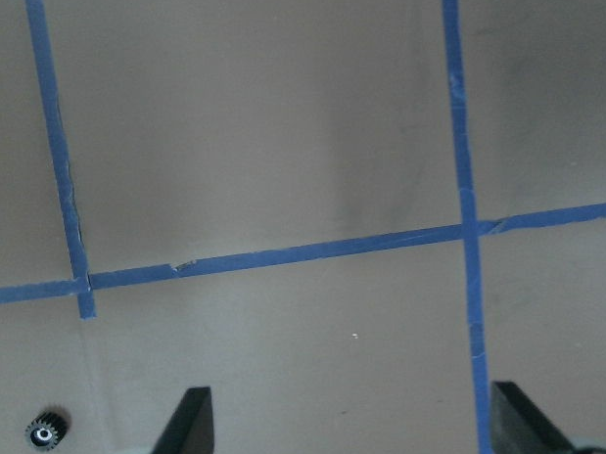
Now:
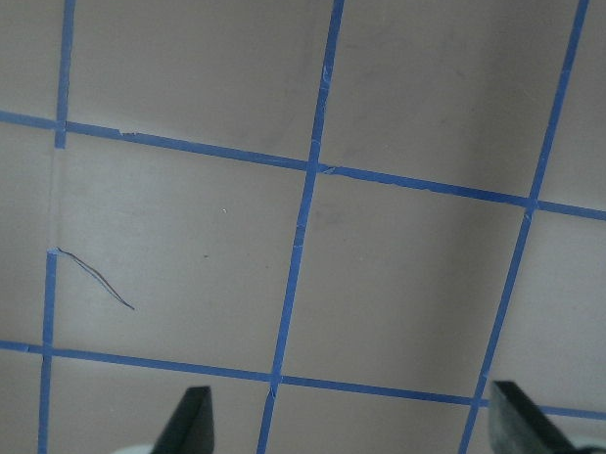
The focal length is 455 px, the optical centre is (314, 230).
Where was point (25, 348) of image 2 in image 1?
out of view
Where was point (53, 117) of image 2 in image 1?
[69, 276]
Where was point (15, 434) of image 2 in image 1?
out of view
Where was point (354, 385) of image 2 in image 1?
out of view
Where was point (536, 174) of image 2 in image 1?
out of view
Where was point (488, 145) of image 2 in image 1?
out of view
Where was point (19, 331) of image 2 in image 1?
out of view
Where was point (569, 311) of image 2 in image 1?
out of view
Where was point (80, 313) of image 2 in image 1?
out of view
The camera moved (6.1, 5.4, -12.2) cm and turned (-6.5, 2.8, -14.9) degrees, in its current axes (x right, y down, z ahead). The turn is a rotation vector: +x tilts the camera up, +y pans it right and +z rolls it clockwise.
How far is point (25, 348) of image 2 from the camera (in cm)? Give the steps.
In image 1: out of view, so can't triangulate
Depth ≈ 48.1 cm
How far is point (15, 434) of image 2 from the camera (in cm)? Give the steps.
In image 1: out of view, so can't triangulate
Depth ≈ 50.3 cm
